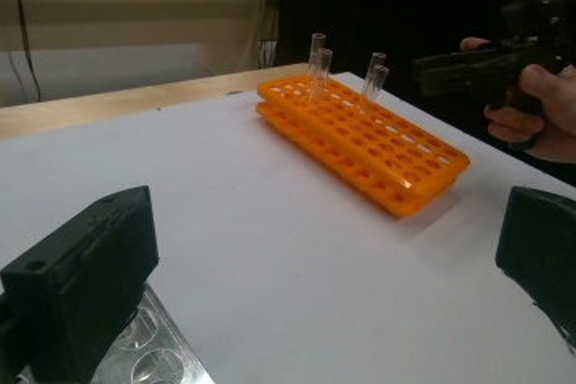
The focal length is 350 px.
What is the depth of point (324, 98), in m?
0.444
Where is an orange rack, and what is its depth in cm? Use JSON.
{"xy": [384, 156], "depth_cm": 35.2}
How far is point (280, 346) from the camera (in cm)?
22.7
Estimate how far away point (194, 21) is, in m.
1.587
